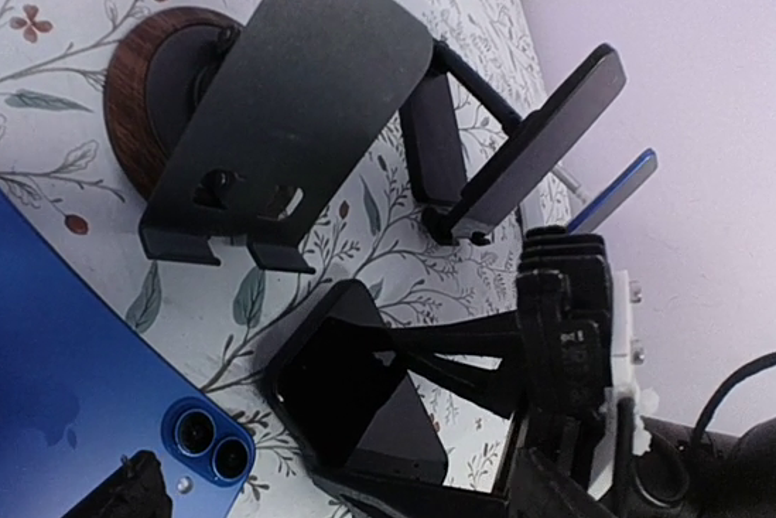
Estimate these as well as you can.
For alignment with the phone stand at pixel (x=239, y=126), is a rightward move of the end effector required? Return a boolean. False
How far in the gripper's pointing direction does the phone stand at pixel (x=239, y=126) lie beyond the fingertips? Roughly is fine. 3 inches
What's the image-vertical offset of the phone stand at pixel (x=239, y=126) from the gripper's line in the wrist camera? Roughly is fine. 2 inches up
